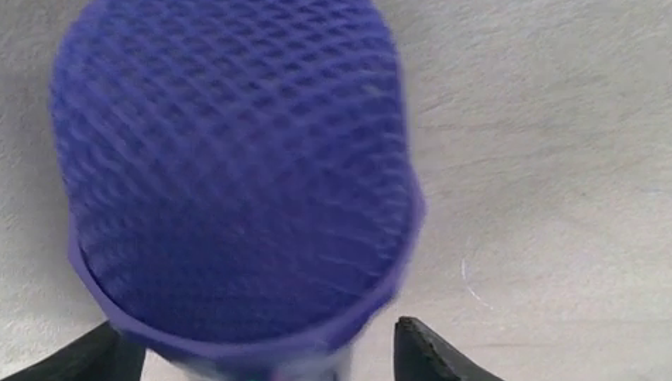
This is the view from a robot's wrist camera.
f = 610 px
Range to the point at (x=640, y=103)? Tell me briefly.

The point at (x=640, y=103) sits about 12.2 cm away.

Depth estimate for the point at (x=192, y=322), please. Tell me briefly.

Somewhere near 8.0 cm.

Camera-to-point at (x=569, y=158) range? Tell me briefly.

Its depth is about 13.0 cm.

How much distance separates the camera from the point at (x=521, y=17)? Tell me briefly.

Maybe 10.3 cm.

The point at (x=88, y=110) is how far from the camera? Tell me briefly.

About 7.7 cm from the camera.

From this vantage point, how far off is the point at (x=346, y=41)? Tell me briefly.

Roughly 8.3 cm.

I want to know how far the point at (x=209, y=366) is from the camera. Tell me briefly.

The point at (x=209, y=366) sits about 8.5 cm away.

